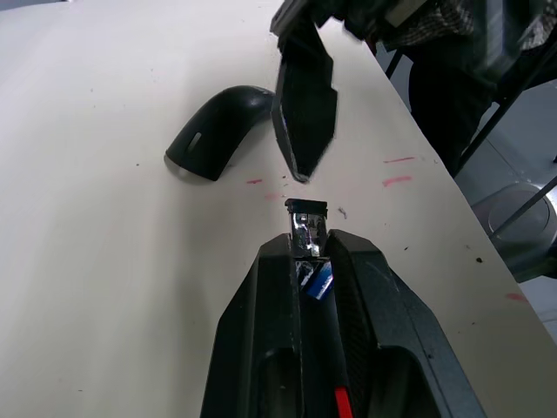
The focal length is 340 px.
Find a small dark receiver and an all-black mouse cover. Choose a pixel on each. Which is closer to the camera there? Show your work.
Small dark receiver: at (306, 228), depth ≈ 11.0 cm
All-black mouse cover: at (218, 131), depth ≈ 26.3 cm
Comparison: 11.0 < 26.3
Answer: small dark receiver
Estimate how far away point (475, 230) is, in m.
0.205
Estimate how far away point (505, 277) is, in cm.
18.4
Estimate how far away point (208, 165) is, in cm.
25.5
